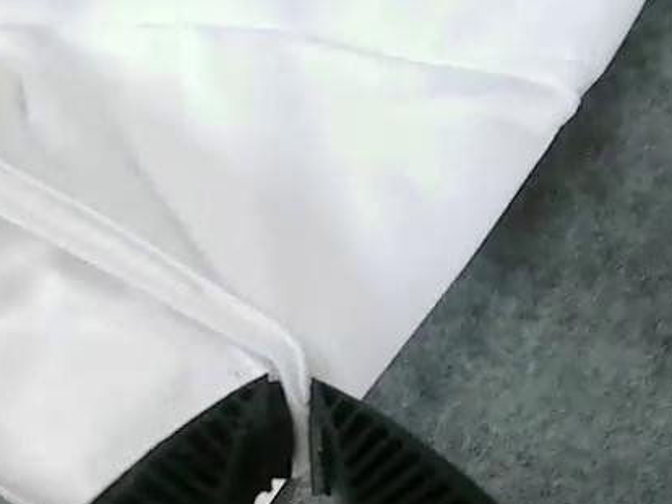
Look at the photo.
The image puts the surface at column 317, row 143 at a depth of 7.6 inches.
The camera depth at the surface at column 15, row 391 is 8.0 inches.
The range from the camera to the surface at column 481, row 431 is 9.0 inches.
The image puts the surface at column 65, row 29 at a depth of 7.5 inches.
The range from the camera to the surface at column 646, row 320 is 8.7 inches.
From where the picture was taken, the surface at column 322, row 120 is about 7.6 inches away.
